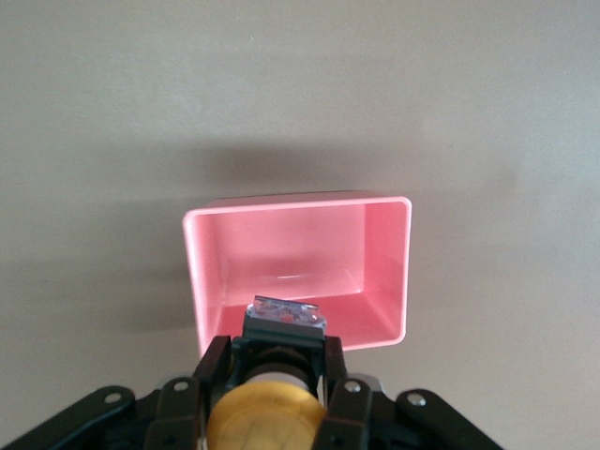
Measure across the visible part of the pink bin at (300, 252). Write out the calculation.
Real size: about 14.3 cm
Edge pixels: (191, 280), (407, 268)
Size in pixels = sqrt((407 - 191)^2 + (280 - 268)^2) = 216 px
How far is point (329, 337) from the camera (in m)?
0.153
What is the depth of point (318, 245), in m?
0.311
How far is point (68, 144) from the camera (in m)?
0.260
